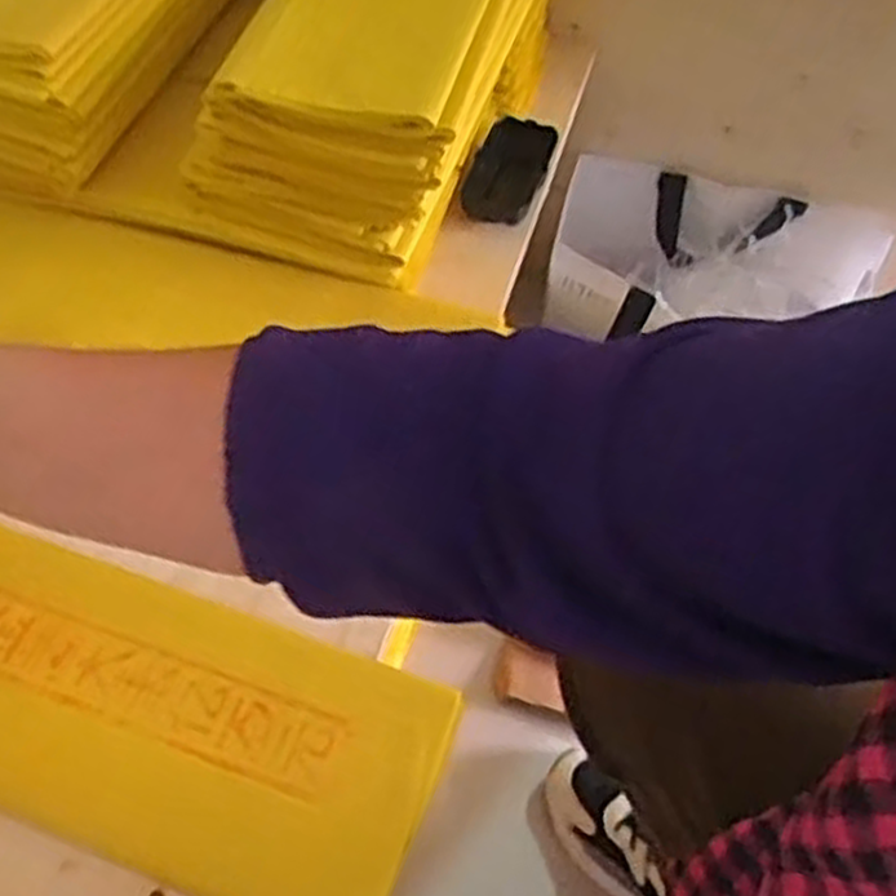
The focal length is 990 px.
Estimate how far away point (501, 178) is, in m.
0.792
